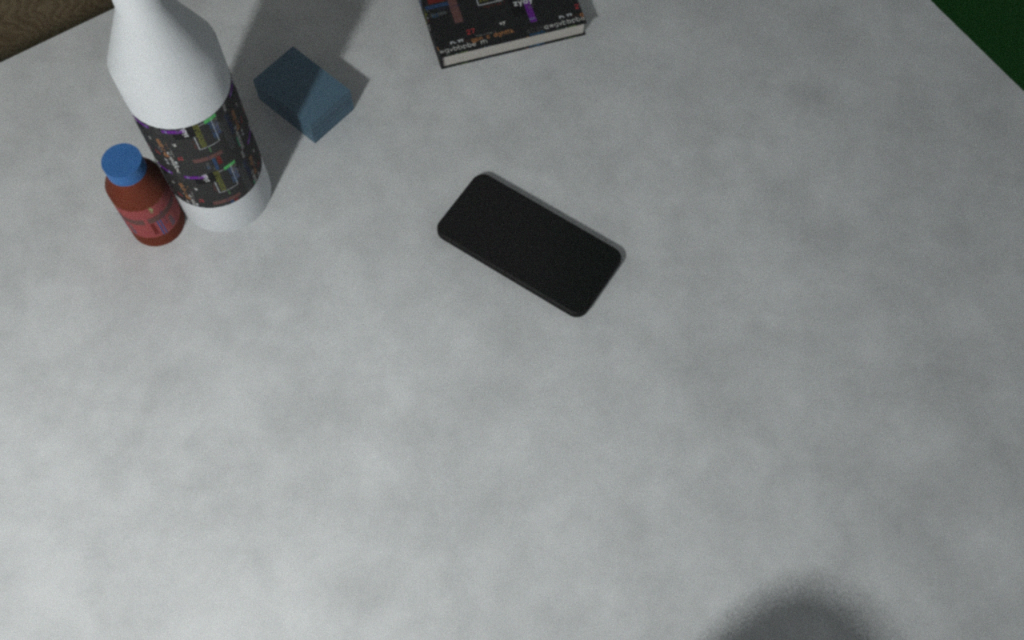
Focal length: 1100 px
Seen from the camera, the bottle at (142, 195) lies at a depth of eighty-four centimetres.
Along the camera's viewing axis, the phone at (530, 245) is ninety centimetres out.
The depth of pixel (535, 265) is eighty-nine centimetres.
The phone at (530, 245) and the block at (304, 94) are twenty-three centimetres apart.
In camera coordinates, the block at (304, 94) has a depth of ninety-three centimetres.
